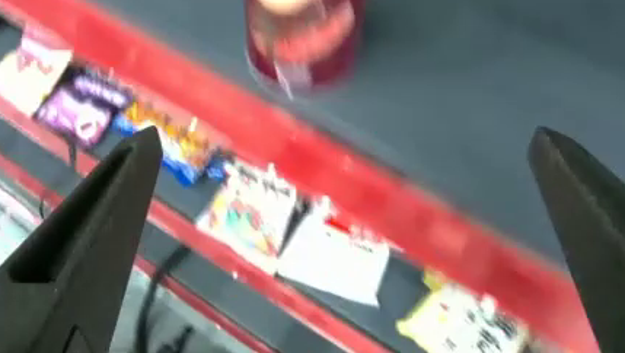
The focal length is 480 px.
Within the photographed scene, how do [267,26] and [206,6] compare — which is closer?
[267,26]

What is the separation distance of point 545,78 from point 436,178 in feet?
0.360

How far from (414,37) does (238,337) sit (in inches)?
34.90

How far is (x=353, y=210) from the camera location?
277 millimetres

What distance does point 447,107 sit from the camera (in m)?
0.280

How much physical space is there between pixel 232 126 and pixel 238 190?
390 mm

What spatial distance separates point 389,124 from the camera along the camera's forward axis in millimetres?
270

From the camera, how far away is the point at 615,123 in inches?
11.19

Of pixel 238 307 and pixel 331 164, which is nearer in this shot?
pixel 331 164

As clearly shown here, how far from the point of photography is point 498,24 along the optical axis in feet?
1.038

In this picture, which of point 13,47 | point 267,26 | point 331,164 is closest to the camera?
point 267,26

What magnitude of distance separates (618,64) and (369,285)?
1.350 ft

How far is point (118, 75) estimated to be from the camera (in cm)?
31.9

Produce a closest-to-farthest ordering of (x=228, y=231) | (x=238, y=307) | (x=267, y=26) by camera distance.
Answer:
(x=267, y=26), (x=228, y=231), (x=238, y=307)

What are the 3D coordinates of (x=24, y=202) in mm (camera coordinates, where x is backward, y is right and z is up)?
(-1110, -671, -60)

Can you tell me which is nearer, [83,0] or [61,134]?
[83,0]

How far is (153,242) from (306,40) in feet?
3.100

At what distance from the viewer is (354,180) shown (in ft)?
0.865

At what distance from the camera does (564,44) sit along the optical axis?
1.024 ft

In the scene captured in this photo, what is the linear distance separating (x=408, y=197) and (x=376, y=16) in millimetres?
129

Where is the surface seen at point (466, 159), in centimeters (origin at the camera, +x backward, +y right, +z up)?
(-26.3, 8.5, 0.9)

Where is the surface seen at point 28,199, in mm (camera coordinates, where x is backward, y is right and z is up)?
(-1110, -661, -53)

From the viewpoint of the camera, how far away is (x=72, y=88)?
744mm
